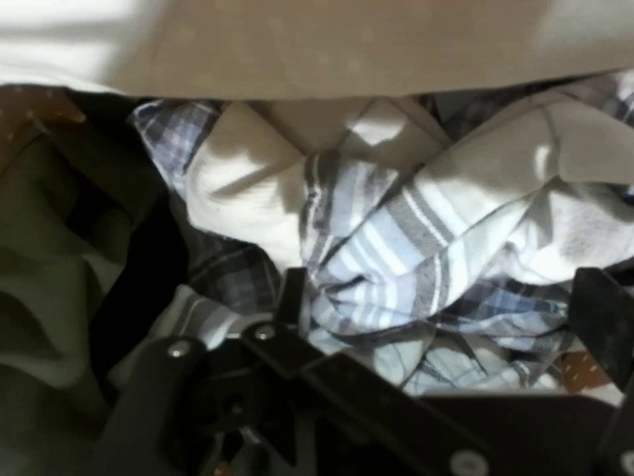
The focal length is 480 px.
Query: How far does the olive-green garment @ 25,317 lie from the point of view of this shot? (in cm)
Result: 16.9 centimetres
Query: So which is further, the surface at 596,340 or the surface at 455,97?
Result: the surface at 455,97
Query: Checking: how far is the plaid shirt @ 408,232 from my camera right now? (in cm)
Result: 18.0 centimetres
Query: From this vantage point, how far off is the surface at 582,413? (in cm)
Result: 8.8 centimetres
Query: Find which of the surface at 607,102 and the surface at 529,371 lies farther from the camera.
Result: the surface at 529,371
Query: Next, the distance between the olive-green garment @ 25,317 and the plaid shirt @ 408,232. (in cm)
Result: 13.5 centimetres
Query: distance from camera to the surface at 377,205? (in cm)
Result: 18.5 centimetres
Query: What's the distance from my viewpoint to the surface at 605,133? (in cm)
Result: 16.2 centimetres
